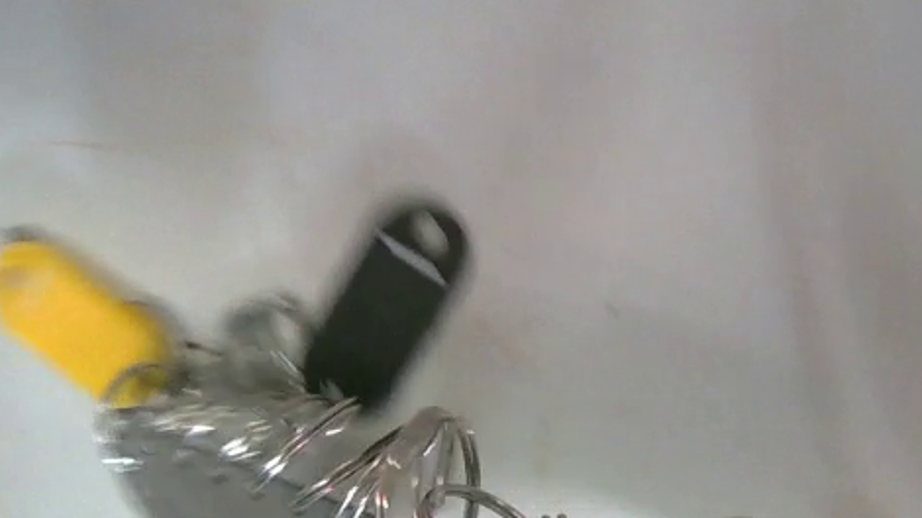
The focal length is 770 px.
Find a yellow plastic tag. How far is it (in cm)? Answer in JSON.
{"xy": [50, 303], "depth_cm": 17.0}
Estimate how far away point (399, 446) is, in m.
0.16
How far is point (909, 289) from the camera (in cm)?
14.4
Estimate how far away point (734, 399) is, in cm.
15.2
